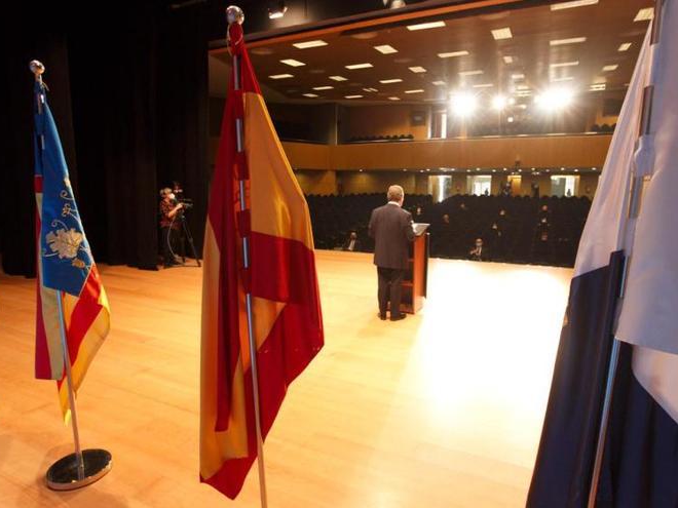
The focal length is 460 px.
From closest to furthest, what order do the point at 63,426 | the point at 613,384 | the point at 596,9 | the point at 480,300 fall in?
the point at 613,384
the point at 63,426
the point at 480,300
the point at 596,9

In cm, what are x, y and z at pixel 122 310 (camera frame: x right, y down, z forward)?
(-249, 65, 546)

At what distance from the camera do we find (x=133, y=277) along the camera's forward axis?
740cm

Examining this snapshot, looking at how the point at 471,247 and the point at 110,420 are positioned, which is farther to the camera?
the point at 471,247

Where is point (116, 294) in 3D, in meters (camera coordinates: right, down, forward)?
(-2.95, 0.53, 6.27)

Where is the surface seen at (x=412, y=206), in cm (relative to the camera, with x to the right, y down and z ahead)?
(190, -122, 1181)

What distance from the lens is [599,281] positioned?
3.90 feet

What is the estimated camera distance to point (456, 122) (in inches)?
683

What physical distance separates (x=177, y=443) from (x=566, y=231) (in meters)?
8.56

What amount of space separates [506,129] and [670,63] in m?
15.5

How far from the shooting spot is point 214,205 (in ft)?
5.62

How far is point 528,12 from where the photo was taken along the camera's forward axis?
730 centimetres

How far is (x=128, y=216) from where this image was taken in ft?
26.9

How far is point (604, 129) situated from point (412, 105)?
732cm

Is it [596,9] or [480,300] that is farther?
[596,9]

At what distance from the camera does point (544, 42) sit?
9179mm

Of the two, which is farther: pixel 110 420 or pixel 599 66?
pixel 599 66

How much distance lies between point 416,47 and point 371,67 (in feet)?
7.47

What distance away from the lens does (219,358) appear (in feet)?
5.69

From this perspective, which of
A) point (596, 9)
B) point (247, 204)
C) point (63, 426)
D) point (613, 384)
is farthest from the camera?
point (596, 9)

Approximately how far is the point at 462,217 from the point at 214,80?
8213mm

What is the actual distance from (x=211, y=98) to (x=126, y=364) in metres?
14.1

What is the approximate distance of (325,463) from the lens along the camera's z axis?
2.39 m
